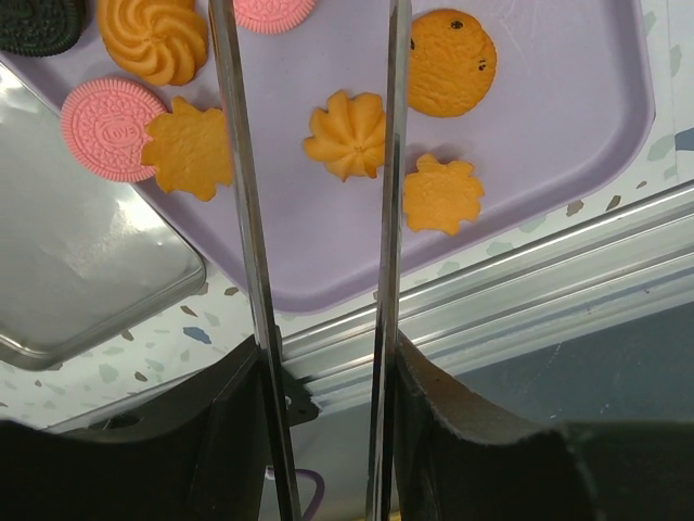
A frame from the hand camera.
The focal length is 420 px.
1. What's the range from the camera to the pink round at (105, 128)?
17.9 cm
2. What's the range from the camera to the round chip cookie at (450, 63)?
17.0 cm
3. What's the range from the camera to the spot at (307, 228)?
22.9 cm
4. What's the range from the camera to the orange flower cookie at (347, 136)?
18.5 cm
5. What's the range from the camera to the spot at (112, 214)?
22.6 cm
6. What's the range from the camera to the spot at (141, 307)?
27.0 cm
